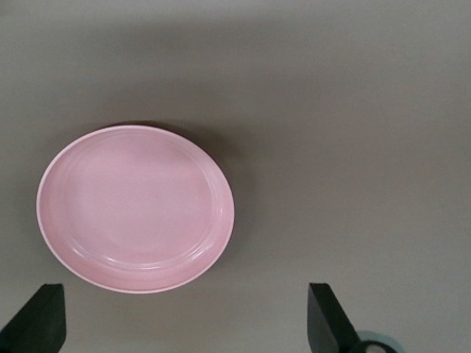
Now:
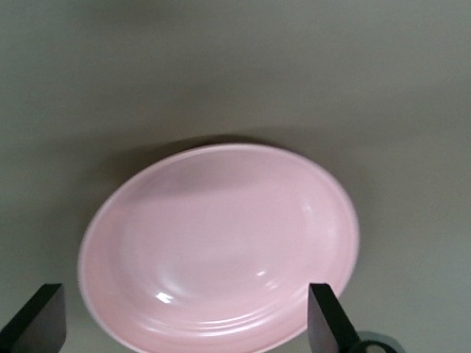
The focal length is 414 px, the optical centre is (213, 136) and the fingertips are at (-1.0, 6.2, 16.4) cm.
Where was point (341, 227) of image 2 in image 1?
[227, 209]
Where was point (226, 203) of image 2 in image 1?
[145, 173]
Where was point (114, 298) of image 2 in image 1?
[59, 230]
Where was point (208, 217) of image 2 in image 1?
[131, 181]
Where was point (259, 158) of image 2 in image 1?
[172, 144]
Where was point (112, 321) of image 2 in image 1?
[57, 247]
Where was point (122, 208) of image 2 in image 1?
[69, 164]
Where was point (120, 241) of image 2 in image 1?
[67, 189]
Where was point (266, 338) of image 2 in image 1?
[166, 281]
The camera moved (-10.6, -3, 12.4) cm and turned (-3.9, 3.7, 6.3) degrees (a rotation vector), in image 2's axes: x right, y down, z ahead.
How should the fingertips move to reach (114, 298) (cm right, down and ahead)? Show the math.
Same point in image 1: (59, 230)
Lens distortion: small
Corrected for the turn = (59, 230) rotated by (3.9, -3.7, -6.3) degrees = (40, 221)
Disparity in y = 221 - 298 = -77 px
Pixels from centre = 221 - 136 = 85 px
Depth = (focal length * move down - pixels from centre * move ahead) / disparity = (414 * (-3) - 85 * 12.4) / (-77) = (-1242 - 1054) / (-77) = -2296 / (-77) = 29.8 cm
Right of the camera = (x - centre x) * depth / focal length = (114 - 213) * 29.8 / 414 = -7.1 cm
Down from the camera = (y - centre y) * depth / focal length = (298 - 136) * 29.8 / 414 = 11.7 cm
Offset = (right, down, depth) - fingertips = (-7.1, 11.7, 29.8) - (-1.0, 6.2, 16.4) = (-6.1, 5.5, 13.4) cm
Would closing now pinch that exact spot? no
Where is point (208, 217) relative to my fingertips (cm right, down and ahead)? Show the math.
Same point in image 1: (131, 181)
Lens distortion: small
Corrected for the turn = (131, 181) rotated by (3.9, -3.7, -6.3) degrees = (107, 163)
Disparity in x = 107 - 208 = -101 px
Pixels from centre = 107 - 213 = -106 px
Depth = (focal length * move right - pixels from centre * move ahead) / disparity = (414 * (-10.6) - (-106) * 12.4) / (-101) = (-4388.4 - (-1314.4)) / (-101) = -3074 / (-101) = 30.4 cm
Right of the camera = (x - centre x) * depth / focal length = (208 - 213) * 30.4 / 414 = -0.4 cm
Down from the camera = (y - centre y) * depth / focal length = (217 - 136) * 30.4 / 414 = 5.9 cm
Offset = (right, down, depth) - fingertips = (-0.4, 5.9, 30.4) - (-1.0, 6.2, 16.4) = (0.6, -0.3, 14.0) cm
Would closing now pinch that exact spot? no
